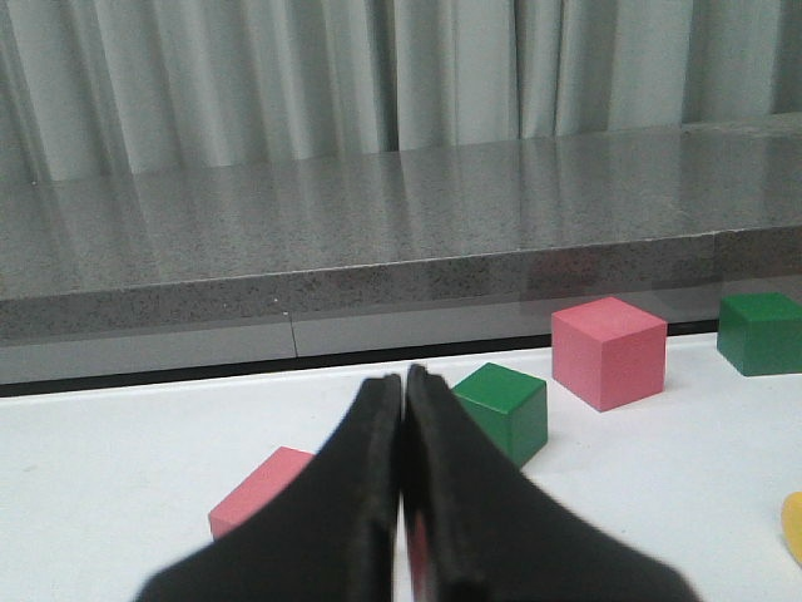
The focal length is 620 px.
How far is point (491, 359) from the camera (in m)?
0.55
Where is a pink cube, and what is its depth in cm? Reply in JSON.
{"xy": [608, 344], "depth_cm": 44.4}
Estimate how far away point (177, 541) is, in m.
0.38
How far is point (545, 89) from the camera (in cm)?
106.7
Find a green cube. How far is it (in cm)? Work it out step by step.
Pixel: (503, 398)
Edges: (480, 369), (545, 441)
Size in pixels = sqrt((545 - 480)^2 + (441 - 369)^2) = 97 px
True size ≈ 6.5 cm
Distance = focal length * true size / size in pixels = 620 * 6.5 / 97 = 41.5 cm
